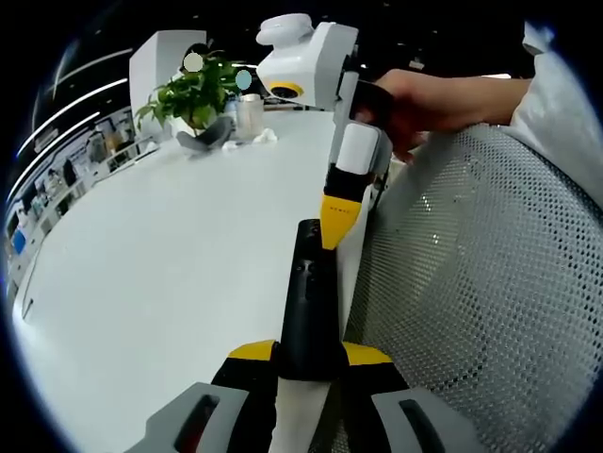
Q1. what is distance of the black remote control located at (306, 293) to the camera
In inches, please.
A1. Estimated at 5.4 inches.

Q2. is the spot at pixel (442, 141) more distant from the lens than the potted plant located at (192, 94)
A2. No.

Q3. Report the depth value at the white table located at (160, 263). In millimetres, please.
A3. That's 174 millimetres.

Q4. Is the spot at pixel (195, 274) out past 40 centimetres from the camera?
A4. No.

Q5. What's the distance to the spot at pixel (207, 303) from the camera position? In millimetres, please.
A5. Approximately 147 millimetres.

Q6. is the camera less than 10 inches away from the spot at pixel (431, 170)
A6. Yes.

